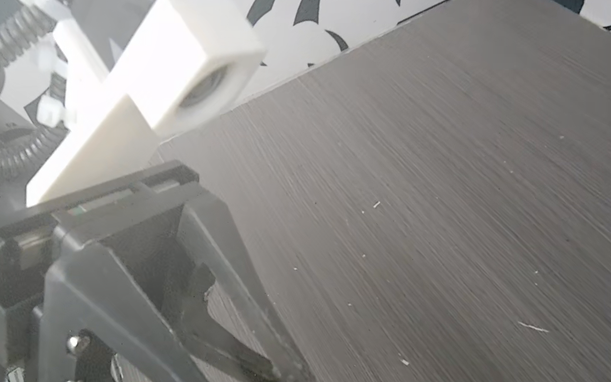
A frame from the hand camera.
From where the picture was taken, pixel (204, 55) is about 4.5 inches away.
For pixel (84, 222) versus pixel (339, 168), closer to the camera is pixel (84, 222).
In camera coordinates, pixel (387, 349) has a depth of 18.6 inches.
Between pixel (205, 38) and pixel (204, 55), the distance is 0.2 inches.
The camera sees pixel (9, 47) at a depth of 5.5 inches.
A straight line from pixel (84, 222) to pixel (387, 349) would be 14.9 inches long.
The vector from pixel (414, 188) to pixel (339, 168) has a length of 3.5 inches.
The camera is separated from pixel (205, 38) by 4.7 inches.
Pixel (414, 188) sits 23.4 inches from the camera.
